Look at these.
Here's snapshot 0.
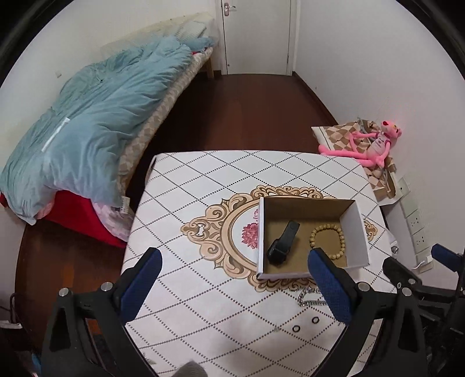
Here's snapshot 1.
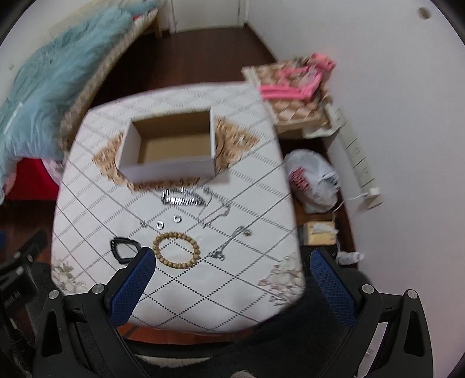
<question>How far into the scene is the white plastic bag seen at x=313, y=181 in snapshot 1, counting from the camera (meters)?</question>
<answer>0.67</answer>
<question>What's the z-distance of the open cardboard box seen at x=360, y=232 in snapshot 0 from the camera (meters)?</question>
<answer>0.24</answer>
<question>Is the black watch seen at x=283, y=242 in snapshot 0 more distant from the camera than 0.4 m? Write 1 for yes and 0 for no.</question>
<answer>0</answer>
